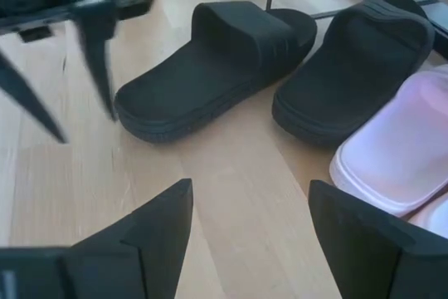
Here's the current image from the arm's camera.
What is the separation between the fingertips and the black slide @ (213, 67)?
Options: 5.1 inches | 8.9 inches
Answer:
8.9 inches
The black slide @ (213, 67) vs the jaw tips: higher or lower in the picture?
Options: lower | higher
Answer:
higher
